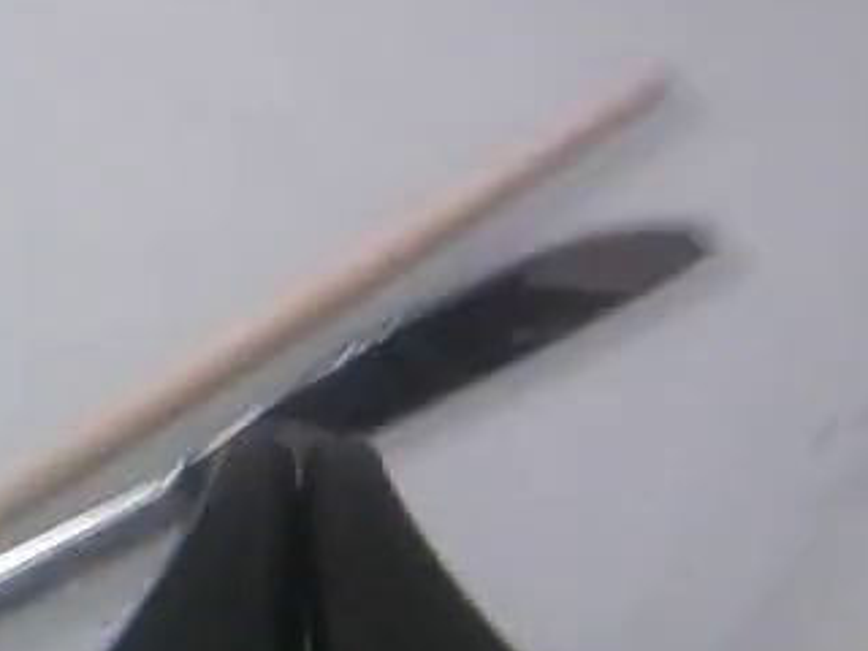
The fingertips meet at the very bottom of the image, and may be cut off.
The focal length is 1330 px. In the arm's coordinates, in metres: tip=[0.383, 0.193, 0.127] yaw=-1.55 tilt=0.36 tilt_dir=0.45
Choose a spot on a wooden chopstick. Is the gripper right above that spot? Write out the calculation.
Wooden chopstick: at (166, 391)
Going straight down, the gripper lands at: (376, 421)
Gap right in the image ≈ -0.039 m
Gap up in the image ≈ 0.005 m
Image right, in the arm's axes = (cos(yaw), sin(yaw)) = (cos(-1.55), sin(-1.55)) = (0.021, -1.000)
Image up, in the arm's axes = (-sin(yaw), cos(yaw)) = (1.000, 0.021)
Move = gap right · image right + gap up · image up = -0.039 · (0.021, -1.000) + 0.005 · (1.000, 0.021) = (0.004, 0.039) m
Target = tip + move = (0.383, 0.193) + (0.004, 0.039) = (0.387, 0.232) m
Distance to move = √(0.004² + 0.039²) = 0.039 m
Lined up (within 0.02 m)? 0.039 ≥ 0.02, so no
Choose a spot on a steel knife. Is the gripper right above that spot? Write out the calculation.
Steel knife: at (478, 340)
Going straight down, the gripper lands at: (376, 421)
Gap right in the image ≈ 0.018 m
Gap up in the image ≈ 0.016 m
Image right, in the arm's axes = (cos(yaw), sin(yaw)) = (cos(-1.55), sin(-1.55)) = (0.021, -1.000)
Image up, in the arm's axes = (-sin(yaw), cos(yaw)) = (1.000, 0.021)
Move = gap right · image right + gap up · image up = 0.018 · (0.021, -1.000) + 0.016 · (1.000, 0.021) = (0.016, -0.018) m
Target = tip + move = (0.383, 0.193) + (0.016, -0.018) = (0.399, 0.175) m
Distance to move = √(0.016² + (-0.018)²) = 0.024 m
Lined up (within 0.02 m)? 0.024 ≥ 0.02, so no
